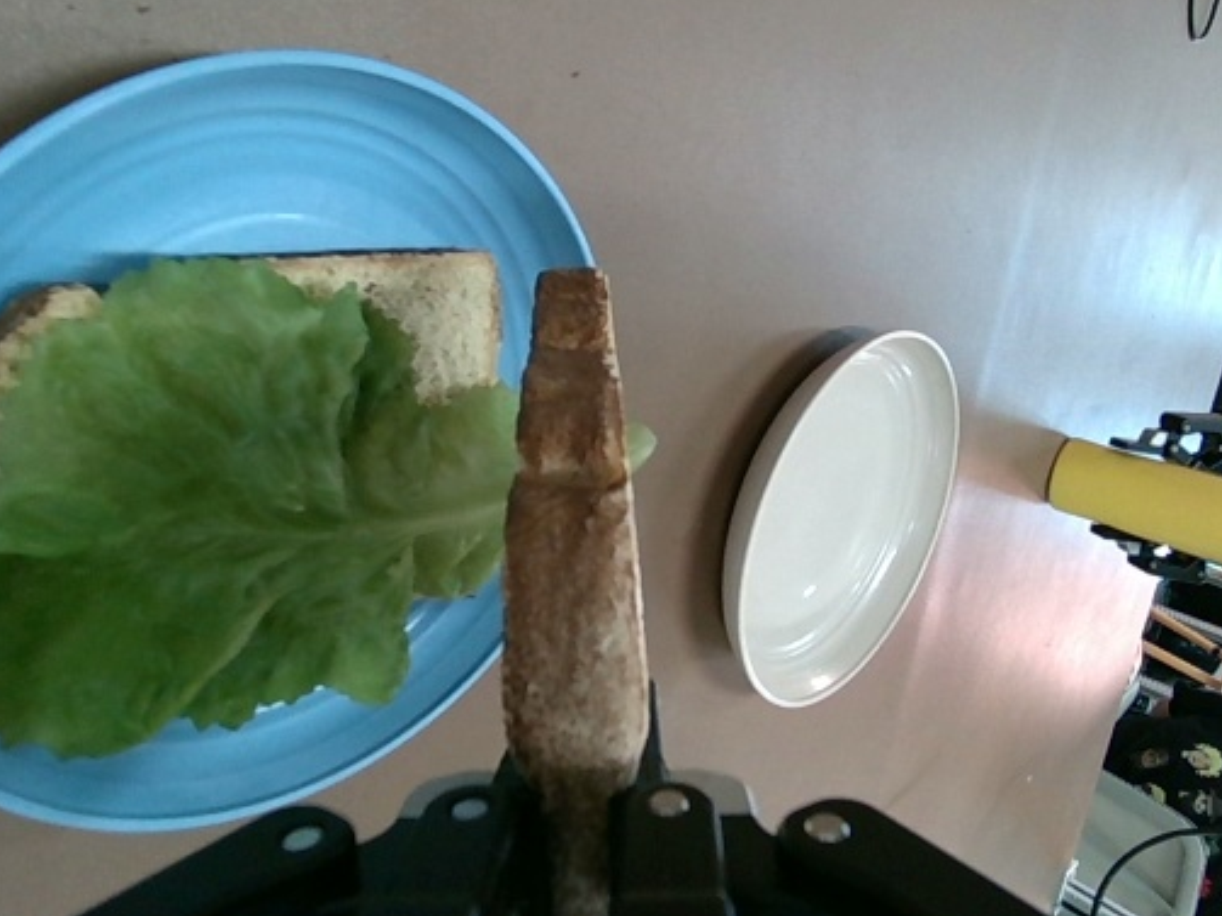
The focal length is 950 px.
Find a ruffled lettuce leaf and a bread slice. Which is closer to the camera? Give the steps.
Ruffled lettuce leaf: pixel (236, 492), depth ≈ 21.8 cm
Bread slice: pixel (440, 302), depth ≈ 26.8 cm
Compare the depths: 21.8 < 26.8
Closer to the camera: ruffled lettuce leaf
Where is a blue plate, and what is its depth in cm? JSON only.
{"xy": [236, 105], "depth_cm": 21.6}
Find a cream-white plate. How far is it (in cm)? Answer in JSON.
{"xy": [841, 518], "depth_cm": 51.3}
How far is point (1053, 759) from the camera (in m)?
1.10
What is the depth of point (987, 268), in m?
0.59
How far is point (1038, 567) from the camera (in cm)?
83.8
